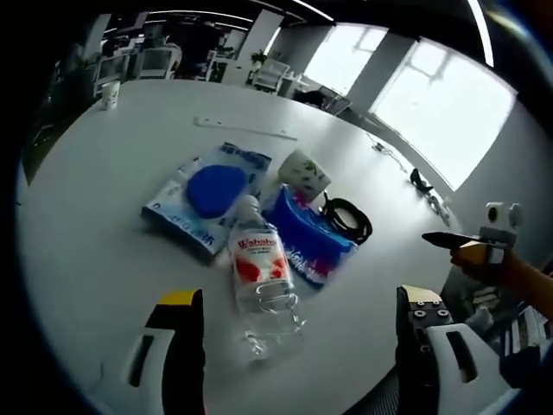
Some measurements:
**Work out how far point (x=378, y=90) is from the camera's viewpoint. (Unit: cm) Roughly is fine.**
Somewhere near 220cm.

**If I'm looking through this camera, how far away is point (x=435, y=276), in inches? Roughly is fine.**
Somewhere near 15in.

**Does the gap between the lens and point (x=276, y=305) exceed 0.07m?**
yes

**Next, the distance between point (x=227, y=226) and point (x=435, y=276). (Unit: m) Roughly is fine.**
approx 0.53m

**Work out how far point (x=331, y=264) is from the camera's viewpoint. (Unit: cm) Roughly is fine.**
Approximately 23cm.

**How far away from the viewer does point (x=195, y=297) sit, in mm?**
Close to 91mm.

